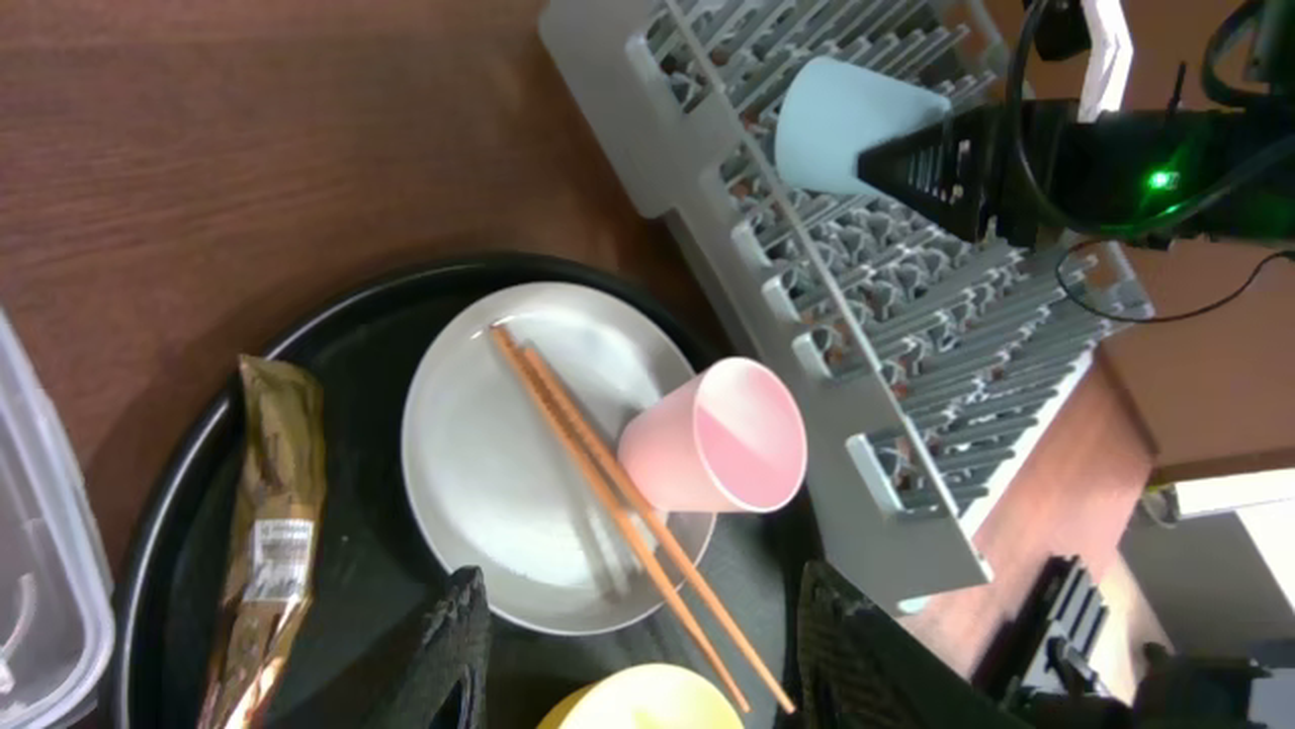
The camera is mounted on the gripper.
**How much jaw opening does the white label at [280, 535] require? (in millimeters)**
22mm

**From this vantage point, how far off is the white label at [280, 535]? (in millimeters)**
252mm

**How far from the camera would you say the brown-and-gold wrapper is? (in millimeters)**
258mm

